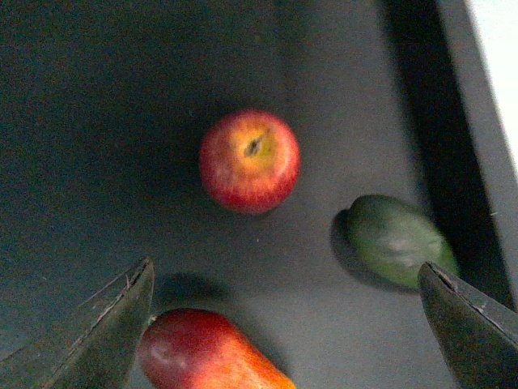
Q: Measured only along the gripper's pointing direction, how far away from the fingertips is the red-orange pear-shaped fruit at (207, 352)? In inches, please.
A: ~2.1 in
Q: what's the forward distance to the apple at (248, 160) from the fingertips along the tool axis
In inches, please.
A: ~4.9 in
Q: The red-orange pear-shaped fruit at (207, 352) is the target. How far do I shift sideways and vertically to align? In inches, please.
A: left by 1.6 in, then down by 4.7 in
Q: How far is it, along the gripper's heading, from the fingertips to the green fruit at (398, 241)? In inches, please.
A: ~4.3 in
Q: How far should you strafe to line up with the apple at (248, 160)? In inches, please.
A: left by 0.6 in
